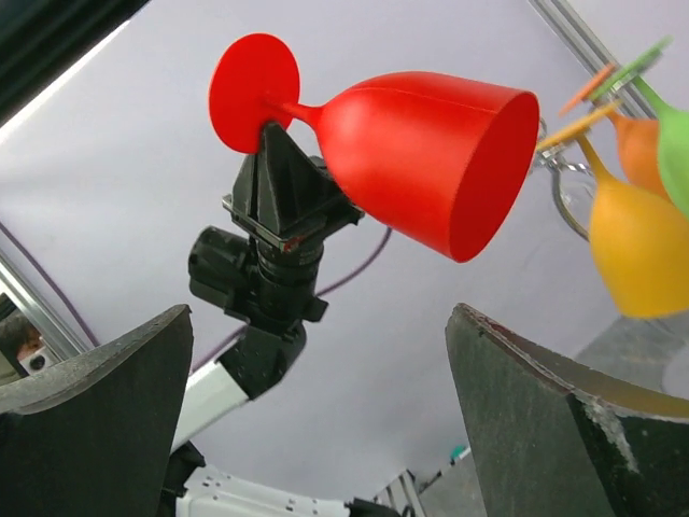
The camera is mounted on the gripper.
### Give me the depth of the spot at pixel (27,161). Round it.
Close to 0.80 metres.

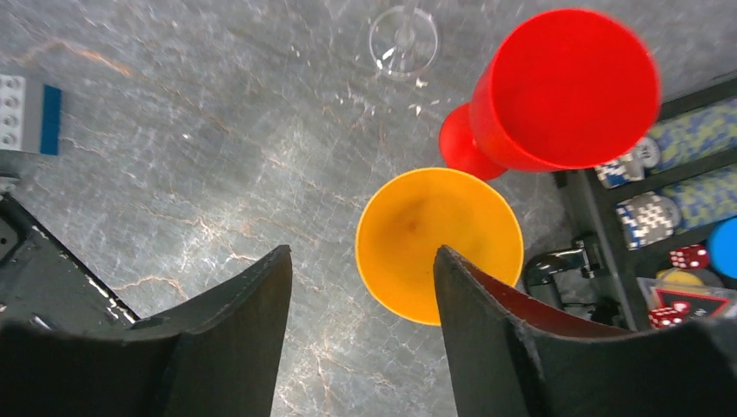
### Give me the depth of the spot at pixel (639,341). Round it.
Close to 0.04 metres.

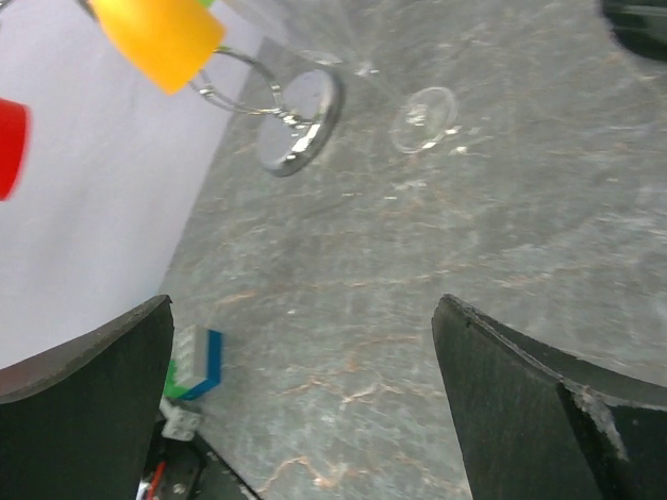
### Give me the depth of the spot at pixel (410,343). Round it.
Close to 0.35 metres.

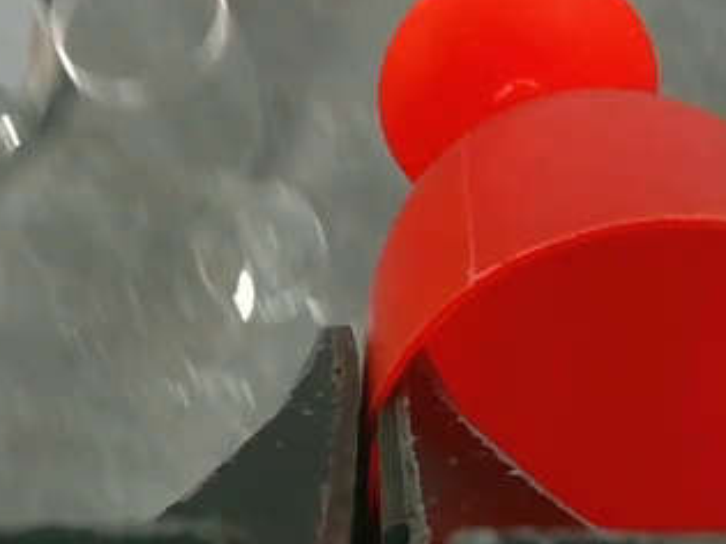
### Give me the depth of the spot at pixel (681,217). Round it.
Close to 0.10 metres.

